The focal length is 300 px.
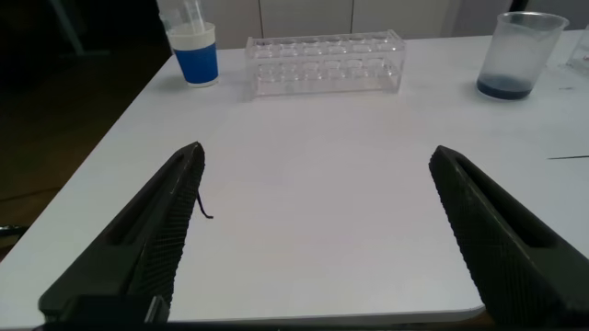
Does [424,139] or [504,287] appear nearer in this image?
[504,287]

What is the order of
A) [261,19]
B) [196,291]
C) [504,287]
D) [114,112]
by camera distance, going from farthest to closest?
[114,112] → [261,19] → [196,291] → [504,287]

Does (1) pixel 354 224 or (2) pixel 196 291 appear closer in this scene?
(2) pixel 196 291

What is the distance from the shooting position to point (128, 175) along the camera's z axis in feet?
1.15

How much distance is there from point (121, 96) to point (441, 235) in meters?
2.49

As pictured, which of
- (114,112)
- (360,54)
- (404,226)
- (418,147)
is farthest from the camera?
(114,112)

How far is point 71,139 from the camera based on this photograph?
1.83 m

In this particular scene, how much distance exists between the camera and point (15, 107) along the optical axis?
219.4cm

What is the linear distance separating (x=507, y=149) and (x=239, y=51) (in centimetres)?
51.8

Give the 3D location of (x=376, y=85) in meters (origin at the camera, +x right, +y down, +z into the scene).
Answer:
(0.141, -0.126, 0.477)

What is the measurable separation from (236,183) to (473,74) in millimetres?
451

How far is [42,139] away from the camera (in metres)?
1.85

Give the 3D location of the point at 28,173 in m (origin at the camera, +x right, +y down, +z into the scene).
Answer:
(-1.415, 0.047, 1.595)

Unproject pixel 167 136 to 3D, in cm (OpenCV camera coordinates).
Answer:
(-16.8, -3.9, 40.8)

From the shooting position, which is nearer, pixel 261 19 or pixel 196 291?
pixel 196 291

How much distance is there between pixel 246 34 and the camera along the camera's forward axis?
1.30 metres

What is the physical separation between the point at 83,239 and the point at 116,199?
0.05 meters

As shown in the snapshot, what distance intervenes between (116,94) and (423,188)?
2512mm

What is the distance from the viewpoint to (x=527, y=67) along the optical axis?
0.40 meters

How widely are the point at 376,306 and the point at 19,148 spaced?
2.32 m

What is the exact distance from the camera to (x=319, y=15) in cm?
127.9

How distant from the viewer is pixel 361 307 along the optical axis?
0.22 metres

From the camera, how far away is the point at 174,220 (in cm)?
8.9
